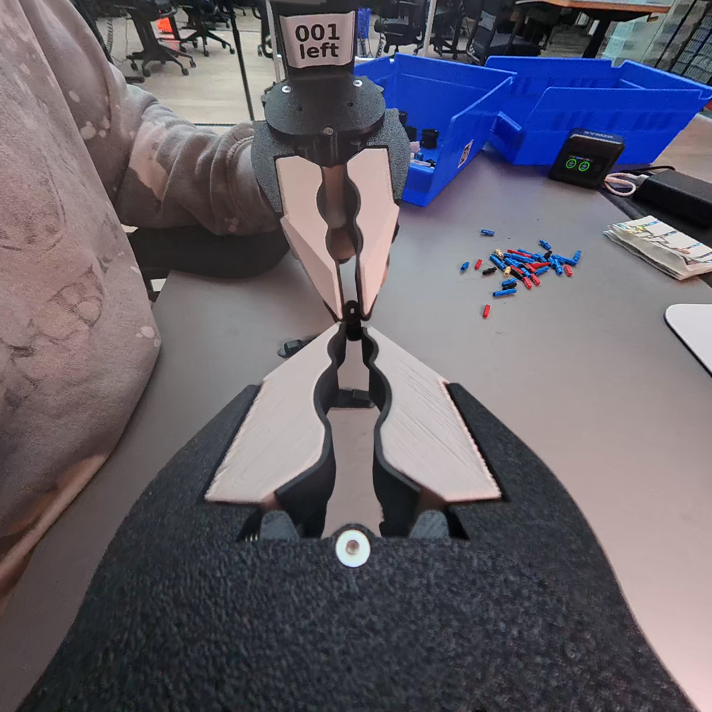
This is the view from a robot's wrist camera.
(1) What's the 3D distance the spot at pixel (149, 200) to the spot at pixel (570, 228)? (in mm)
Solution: 498 millimetres
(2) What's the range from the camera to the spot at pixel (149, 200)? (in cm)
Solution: 30.8 centimetres
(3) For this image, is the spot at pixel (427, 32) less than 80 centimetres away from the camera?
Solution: no
